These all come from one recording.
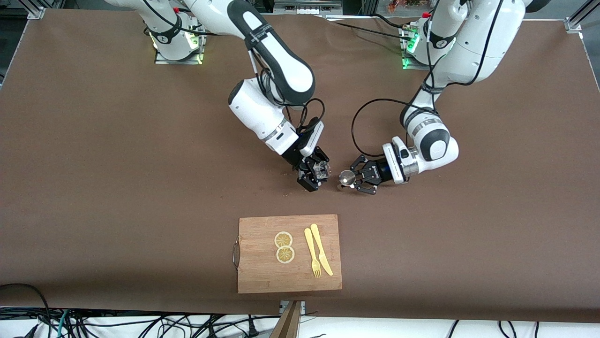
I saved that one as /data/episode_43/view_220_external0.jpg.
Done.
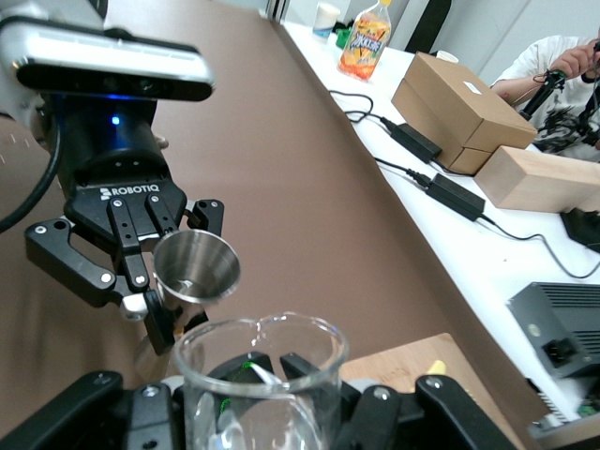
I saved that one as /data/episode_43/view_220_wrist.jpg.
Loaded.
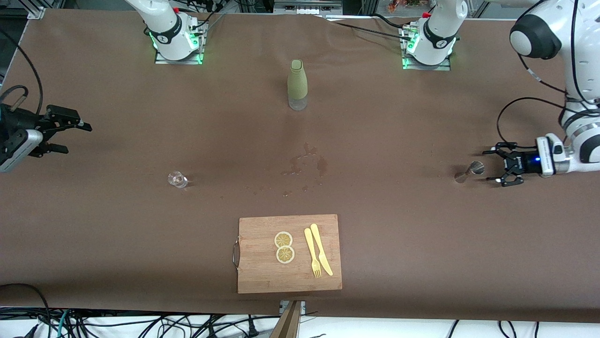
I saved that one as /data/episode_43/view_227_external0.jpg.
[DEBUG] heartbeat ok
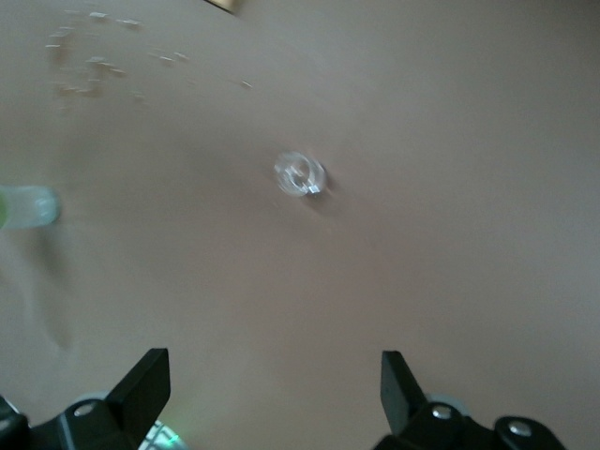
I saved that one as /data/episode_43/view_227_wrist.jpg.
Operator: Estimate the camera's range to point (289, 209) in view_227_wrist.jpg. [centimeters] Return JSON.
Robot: {"result_cm": 50.1}
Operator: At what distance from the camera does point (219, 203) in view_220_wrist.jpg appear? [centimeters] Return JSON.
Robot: {"result_cm": 26.3}
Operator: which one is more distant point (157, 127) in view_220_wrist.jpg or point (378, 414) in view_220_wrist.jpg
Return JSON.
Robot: {"result": "point (157, 127) in view_220_wrist.jpg"}
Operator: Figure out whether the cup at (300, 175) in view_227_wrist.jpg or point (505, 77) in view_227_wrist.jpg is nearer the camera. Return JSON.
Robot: {"result": "point (505, 77) in view_227_wrist.jpg"}
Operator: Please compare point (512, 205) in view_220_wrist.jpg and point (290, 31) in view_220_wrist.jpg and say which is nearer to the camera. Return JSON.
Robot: {"result": "point (512, 205) in view_220_wrist.jpg"}
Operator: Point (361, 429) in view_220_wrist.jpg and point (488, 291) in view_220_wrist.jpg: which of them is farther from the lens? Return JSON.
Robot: {"result": "point (488, 291) in view_220_wrist.jpg"}
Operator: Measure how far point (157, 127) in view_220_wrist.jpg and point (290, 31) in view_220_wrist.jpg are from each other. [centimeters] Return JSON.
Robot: {"result_cm": 69.0}
